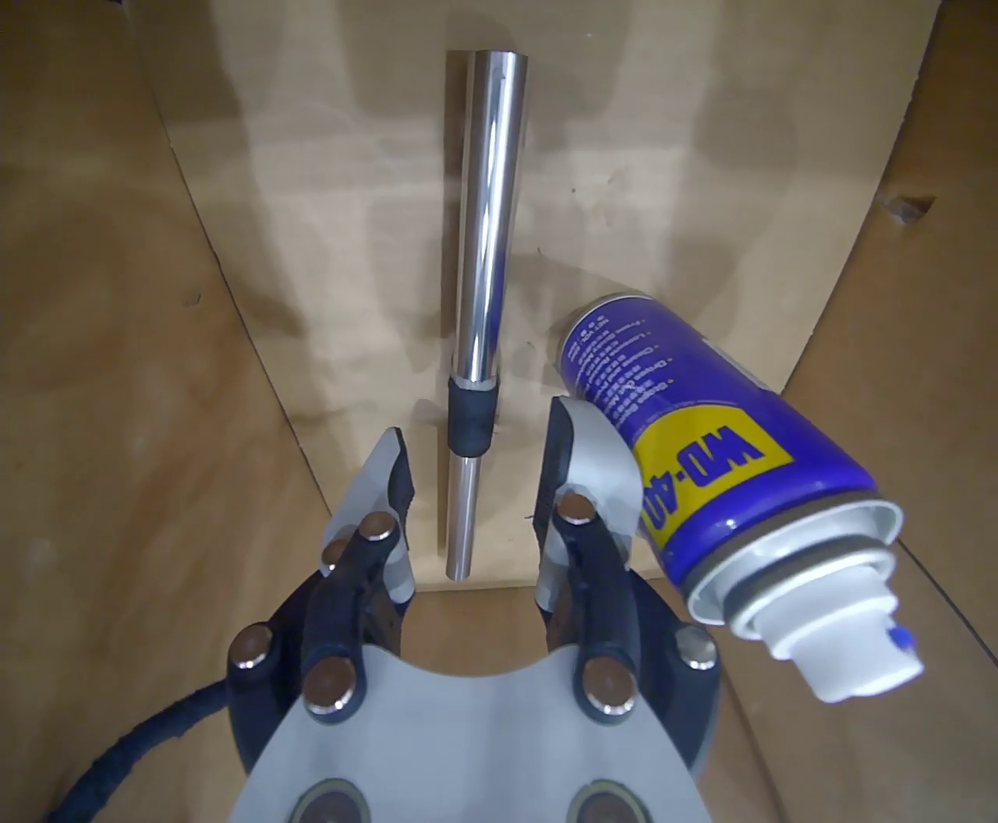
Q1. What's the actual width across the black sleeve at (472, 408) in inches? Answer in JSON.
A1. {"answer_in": 0.7}

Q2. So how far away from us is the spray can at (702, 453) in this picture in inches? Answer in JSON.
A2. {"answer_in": 3.3}

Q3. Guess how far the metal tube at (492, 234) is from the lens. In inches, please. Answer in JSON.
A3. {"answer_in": 4.1}

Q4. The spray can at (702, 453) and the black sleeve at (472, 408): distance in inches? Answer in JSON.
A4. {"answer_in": 3.0}

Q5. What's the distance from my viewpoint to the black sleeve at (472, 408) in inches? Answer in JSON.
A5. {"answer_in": 5.4}

